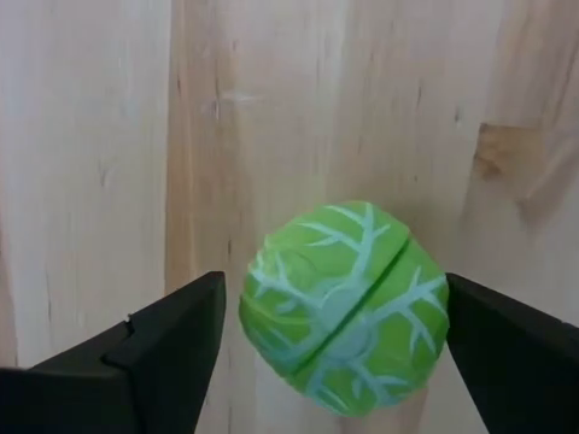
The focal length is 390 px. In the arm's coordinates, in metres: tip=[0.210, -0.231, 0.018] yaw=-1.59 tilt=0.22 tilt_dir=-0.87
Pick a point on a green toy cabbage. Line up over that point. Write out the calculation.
Green toy cabbage: at (345, 308)
Where the gripper would land: (334, 288)
Offset right in the image ≈ -0.003 m
Offset up in the image ≈ 0.005 m (measured in the arm's xy plane; from this camera angle, the point appears below the landing spot)
Image right, in the arm's axes = (cos(yaw), sin(yaw)) = (cos(-1.59), sin(-1.59)) = (-0.019, -1.000)
Image up, in the arm's axes = (-sin(yaw), cos(yaw)) = (1.000, -0.019)
Move = offset right × image right + offset up × image up = -0.003 × (-0.019, -1.000) + 0.005 × (1.000, -0.019) = (0.005, 0.003) m
Target = tip + move = (0.210, -0.231) + (0.005, 0.003) = (0.215, -0.228) m
Length of the move = √(0.005² + 0.003²) = 0.006 m
Lined up already (within 0.02 m)? 0.006 < 0.02, so yes
